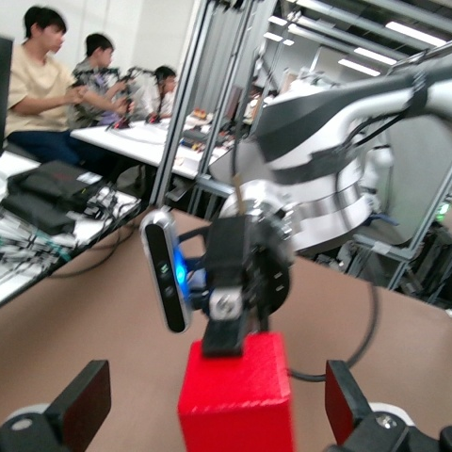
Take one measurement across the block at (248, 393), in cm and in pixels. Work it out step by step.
Physical size ≈ 8.0 cm
Opposite edges: (179, 397), (291, 391)
Size in the image = √((291 - 179)² + (397 - 391)²) = 112 px
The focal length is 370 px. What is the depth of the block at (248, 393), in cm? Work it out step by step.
Distance from the camera = focal length × physical size / size in the image = 370 × 8.0 / 112 = 26.4 cm
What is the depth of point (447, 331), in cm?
116.7
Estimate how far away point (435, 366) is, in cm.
95.1
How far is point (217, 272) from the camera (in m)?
0.313
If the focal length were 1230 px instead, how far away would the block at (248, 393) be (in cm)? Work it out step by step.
Distance from the camera = focal length × physical size / size in the image = 1230 × 8.0 / 112 = 87.9 cm
